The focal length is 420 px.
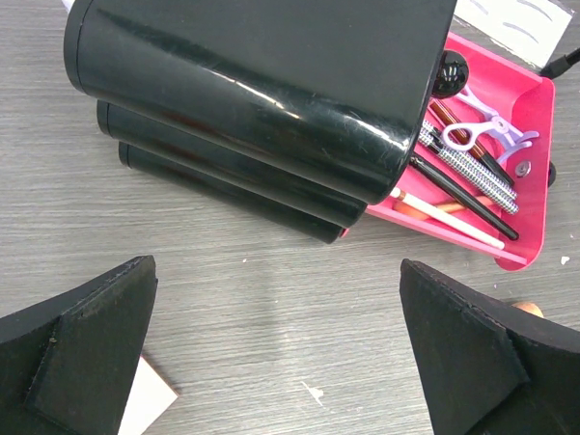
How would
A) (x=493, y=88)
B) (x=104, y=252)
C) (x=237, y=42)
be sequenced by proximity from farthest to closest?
1. (x=493, y=88)
2. (x=104, y=252)
3. (x=237, y=42)

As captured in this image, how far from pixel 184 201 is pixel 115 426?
278 millimetres

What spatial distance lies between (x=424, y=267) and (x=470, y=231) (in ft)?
0.760

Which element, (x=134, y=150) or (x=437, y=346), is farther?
(x=134, y=150)

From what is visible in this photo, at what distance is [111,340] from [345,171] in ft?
0.488

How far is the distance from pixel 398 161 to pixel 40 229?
30.6cm

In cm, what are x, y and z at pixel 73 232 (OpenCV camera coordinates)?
(-18.7, 1.3, 35.5)

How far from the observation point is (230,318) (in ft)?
1.167

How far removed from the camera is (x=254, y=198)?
343 millimetres

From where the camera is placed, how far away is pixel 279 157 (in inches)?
8.82

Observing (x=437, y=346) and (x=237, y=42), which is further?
(x=237, y=42)

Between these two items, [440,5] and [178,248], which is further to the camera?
[178,248]

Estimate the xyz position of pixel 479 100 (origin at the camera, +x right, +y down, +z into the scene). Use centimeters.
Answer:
(16.7, -10.3, 36.8)

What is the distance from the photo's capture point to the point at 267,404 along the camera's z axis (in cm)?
34.2

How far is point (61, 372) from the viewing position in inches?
3.34

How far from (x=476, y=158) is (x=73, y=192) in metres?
0.353

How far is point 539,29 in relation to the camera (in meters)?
0.481

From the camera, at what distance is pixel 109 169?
1.226ft

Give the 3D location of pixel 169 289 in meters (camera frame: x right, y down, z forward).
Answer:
(-0.103, 0.062, 0.354)

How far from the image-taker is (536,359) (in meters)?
0.071

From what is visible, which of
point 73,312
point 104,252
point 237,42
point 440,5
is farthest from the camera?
point 104,252

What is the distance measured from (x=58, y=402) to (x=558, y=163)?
1.633 feet

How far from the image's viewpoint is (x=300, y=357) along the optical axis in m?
0.356
